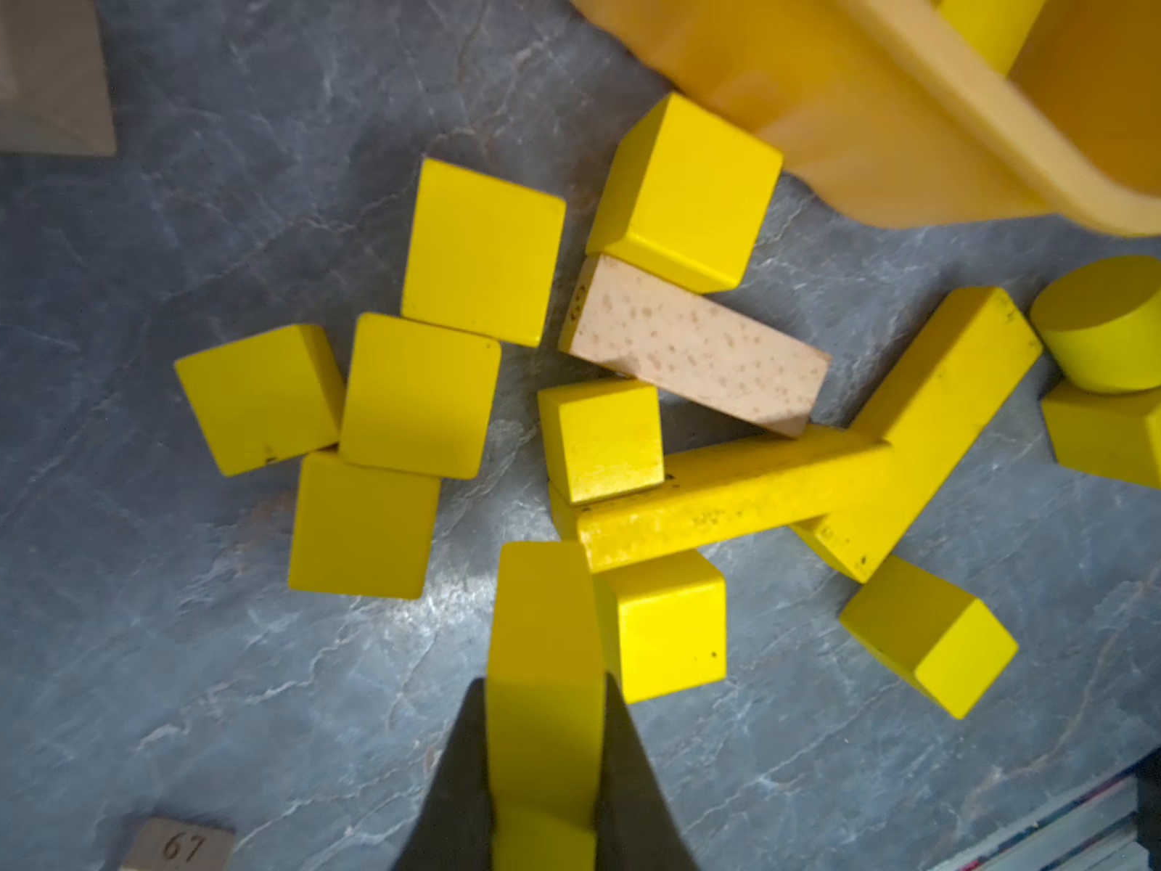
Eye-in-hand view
Looking through the camera, the small yellow block located at <424, 373> is about 10.2 cm away.
The yellow bar located at <975, 349> sits 14.9 cm from the camera.
The width of the small yellow block located at <424, 373> is 3.0 cm.
